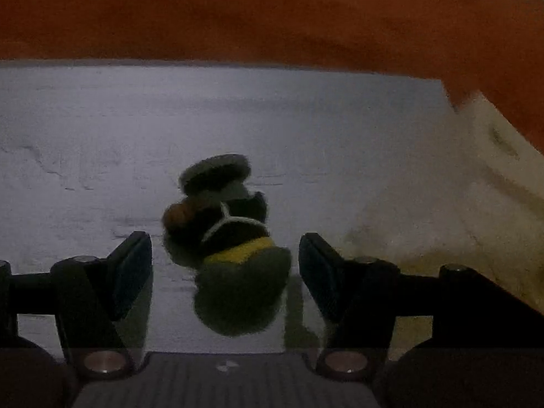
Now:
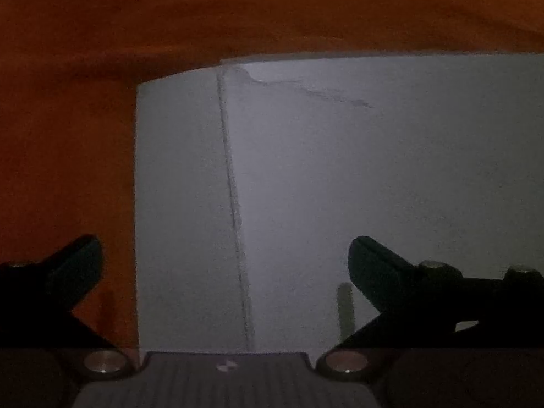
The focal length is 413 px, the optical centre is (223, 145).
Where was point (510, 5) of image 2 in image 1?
[275, 5]
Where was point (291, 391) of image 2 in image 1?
on the gripper
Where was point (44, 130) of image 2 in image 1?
out of view
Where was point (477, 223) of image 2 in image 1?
hidden
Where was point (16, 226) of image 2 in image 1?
out of view
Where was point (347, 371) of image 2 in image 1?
on the gripper
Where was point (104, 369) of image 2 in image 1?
on the gripper
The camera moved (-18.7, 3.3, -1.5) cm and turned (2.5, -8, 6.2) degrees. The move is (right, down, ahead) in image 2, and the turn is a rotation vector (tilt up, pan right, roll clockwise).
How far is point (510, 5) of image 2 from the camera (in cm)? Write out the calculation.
In image 1: (275, 5)
Lens distortion: too large to triangulate
Estimated depth ~ 27.8 cm
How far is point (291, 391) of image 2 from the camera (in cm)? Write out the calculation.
In image 1: it moves with the camera, so can't triangulate
Estimated depth ~ 5.3 cm
